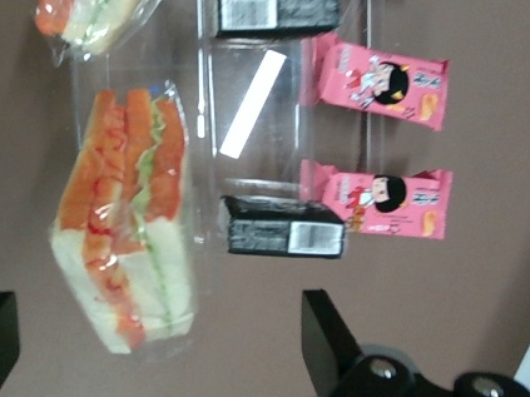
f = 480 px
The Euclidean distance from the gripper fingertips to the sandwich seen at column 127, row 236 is 30 mm.
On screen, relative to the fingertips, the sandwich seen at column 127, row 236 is higher.
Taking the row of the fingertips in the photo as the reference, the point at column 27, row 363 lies below it.
